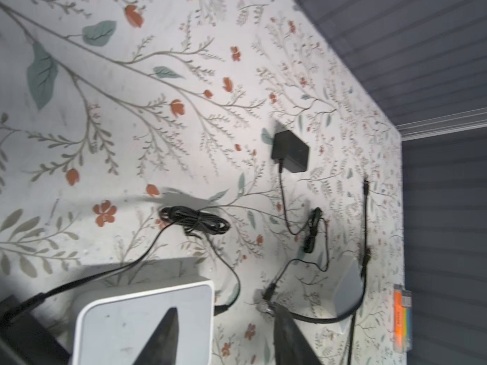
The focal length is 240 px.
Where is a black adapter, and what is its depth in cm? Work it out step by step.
Location: (290, 150)
Opposite edges: (274, 139), (307, 163)
Size in the image = √((307 − 274)² + (163 − 139)²) = 41 px
True size ≈ 5.4 cm
Distance = focal length × true size / size in the image = 240 × 5.4 / 41 = 31.6 cm
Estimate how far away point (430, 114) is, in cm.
69.5
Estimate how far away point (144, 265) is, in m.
0.19
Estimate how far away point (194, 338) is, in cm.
19.3
